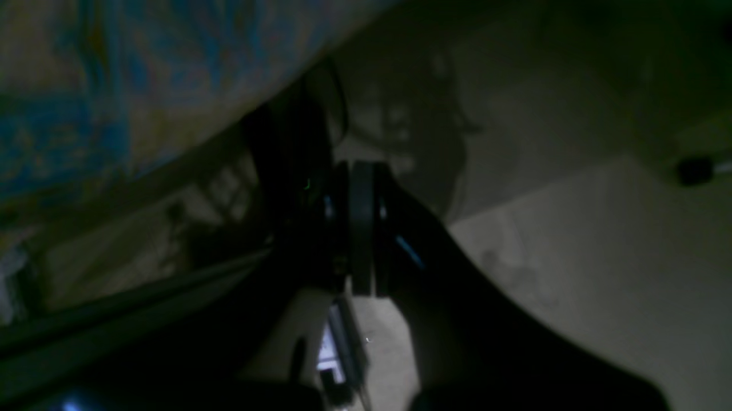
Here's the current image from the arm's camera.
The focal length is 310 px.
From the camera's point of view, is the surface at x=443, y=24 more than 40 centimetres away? No.
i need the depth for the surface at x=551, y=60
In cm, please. 28.9 centimetres.
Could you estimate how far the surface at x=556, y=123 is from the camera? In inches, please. 11.5 inches.
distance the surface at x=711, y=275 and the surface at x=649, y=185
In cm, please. 10.2 centimetres.
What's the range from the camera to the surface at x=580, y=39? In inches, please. 11.3 inches.
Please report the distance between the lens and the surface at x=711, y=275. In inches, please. 11.3 inches.
